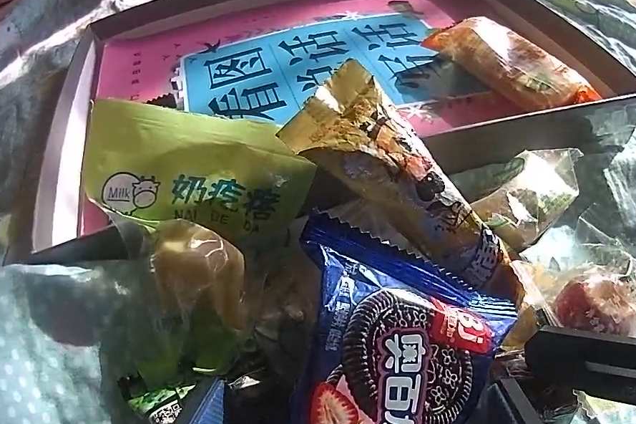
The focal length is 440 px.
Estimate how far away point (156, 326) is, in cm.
13.0
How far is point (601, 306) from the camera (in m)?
0.13
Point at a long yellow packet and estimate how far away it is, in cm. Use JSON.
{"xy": [400, 178], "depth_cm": 12.7}
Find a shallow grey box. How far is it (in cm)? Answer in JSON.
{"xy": [544, 122], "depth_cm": 17.5}
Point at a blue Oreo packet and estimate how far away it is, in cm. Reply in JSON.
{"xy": [393, 379], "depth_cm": 10.9}
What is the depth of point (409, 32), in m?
0.27
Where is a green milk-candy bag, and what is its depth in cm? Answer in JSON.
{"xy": [186, 186], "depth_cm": 13.0}
